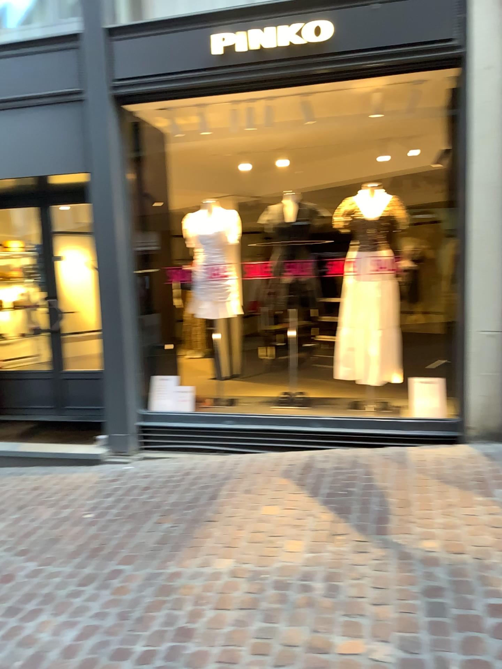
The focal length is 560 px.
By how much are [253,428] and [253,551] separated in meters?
1.64

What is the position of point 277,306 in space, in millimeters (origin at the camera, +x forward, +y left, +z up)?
(4484, -219, 172)

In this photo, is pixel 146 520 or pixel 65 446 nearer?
pixel 146 520

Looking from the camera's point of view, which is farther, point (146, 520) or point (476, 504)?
point (146, 520)

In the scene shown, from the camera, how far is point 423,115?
4457 mm

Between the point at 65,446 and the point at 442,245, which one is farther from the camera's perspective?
the point at 65,446

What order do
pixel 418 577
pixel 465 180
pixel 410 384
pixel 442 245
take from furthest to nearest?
pixel 410 384
pixel 442 245
pixel 465 180
pixel 418 577

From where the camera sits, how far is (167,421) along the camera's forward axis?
447cm

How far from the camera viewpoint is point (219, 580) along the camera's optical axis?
8.16ft

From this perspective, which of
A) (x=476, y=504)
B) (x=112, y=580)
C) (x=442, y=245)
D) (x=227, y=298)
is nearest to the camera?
(x=112, y=580)

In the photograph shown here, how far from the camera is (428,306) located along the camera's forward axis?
13.7 feet

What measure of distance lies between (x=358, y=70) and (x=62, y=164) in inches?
91.0

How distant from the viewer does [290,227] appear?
4406 mm

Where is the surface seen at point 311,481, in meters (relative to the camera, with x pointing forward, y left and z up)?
(3.48, -0.38, -0.96)

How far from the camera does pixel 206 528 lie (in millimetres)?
3023

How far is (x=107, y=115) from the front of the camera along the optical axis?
13.8 feet

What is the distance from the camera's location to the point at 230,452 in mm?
4344

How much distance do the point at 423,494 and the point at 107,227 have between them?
9.74 ft

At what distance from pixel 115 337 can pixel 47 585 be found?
2.18 meters

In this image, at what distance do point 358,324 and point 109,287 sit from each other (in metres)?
1.98

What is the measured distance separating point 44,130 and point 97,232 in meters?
0.89

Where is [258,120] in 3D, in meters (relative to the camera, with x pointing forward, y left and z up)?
(4.57, -0.07, 1.70)

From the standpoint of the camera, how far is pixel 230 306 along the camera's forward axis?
4598 mm
